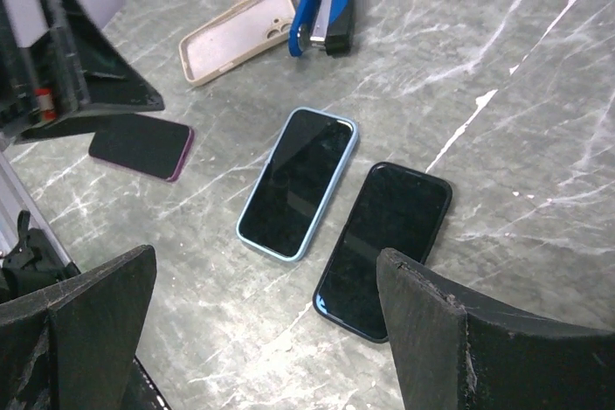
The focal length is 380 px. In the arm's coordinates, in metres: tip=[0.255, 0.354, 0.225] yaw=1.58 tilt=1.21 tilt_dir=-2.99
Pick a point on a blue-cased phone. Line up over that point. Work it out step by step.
Blue-cased phone: pixel (298, 184)
Spot straight below the gripper: (361, 296)
Gap right in the picture ≈ -0.053 m
Gap up in the picture ≈ 0.108 m
Picture right, in the arm's axes = (cos(yaw), sin(yaw)) = (cos(1.58), sin(1.58)) = (-0.009, 1.000)
Picture up, in the arm's axes = (-sin(yaw), cos(yaw)) = (-1.000, -0.009)
Move = gap right * picture right + gap up * picture up = -0.053 * (-0.009, 1.000) + 0.108 * (-1.000, -0.009) = (-0.108, -0.054) m
Goal = tip + move = (0.255, 0.354) + (-0.108, -0.054) = (0.147, 0.300) m
Distance to move = sqrt((-0.108)^2 + (-0.054)^2) = 0.121 m
Lined up before the move (within 0.02 m)? 0.121 >= 0.02, so no
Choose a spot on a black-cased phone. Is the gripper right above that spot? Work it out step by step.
Black-cased phone: pixel (397, 210)
Spot straight below the gripper: (361, 296)
Gap right in the picture ≈ 0.037 m
Gap up in the picture ≈ 0.073 m
Picture right, in the arm's axes = (cos(yaw), sin(yaw)) = (cos(1.58), sin(1.58)) = (-0.009, 1.000)
Picture up, in the arm's axes = (-sin(yaw), cos(yaw)) = (-1.000, -0.009)
Move = gap right * picture right + gap up * picture up = 0.037 * (-0.009, 1.000) + 0.073 * (-1.000, -0.009) = (-0.073, 0.036) m
Goal = tip + move = (0.255, 0.354) + (-0.073, 0.036) = (0.182, 0.390) m
Distance to move = sqrt((-0.073)^2 + 0.036^2) = 0.081 m
Lined up (within 0.02 m)? 0.081 >= 0.02, so no
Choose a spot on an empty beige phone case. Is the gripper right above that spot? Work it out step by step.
Empty beige phone case: pixel (236, 38)
Spot straight below the gripper: (361, 296)
Gap right in the picture ≈ -0.129 m
Gap up in the picture ≈ 0.309 m
Picture right, in the arm's axes = (cos(yaw), sin(yaw)) = (cos(1.58), sin(1.58)) = (-0.009, 1.000)
Picture up, in the arm's axes = (-sin(yaw), cos(yaw)) = (-1.000, -0.009)
Move = gap right * picture right + gap up * picture up = -0.129 * (-0.009, 1.000) + 0.309 * (-1.000, -0.009) = (-0.308, -0.132) m
Goal = tip + move = (0.255, 0.354) + (-0.308, -0.132) = (-0.053, 0.222) m
Distance to move = sqrt((-0.308)^2 + (-0.132)^2) = 0.335 m
Lined up (within 0.02 m)? 0.335 >= 0.02, so no
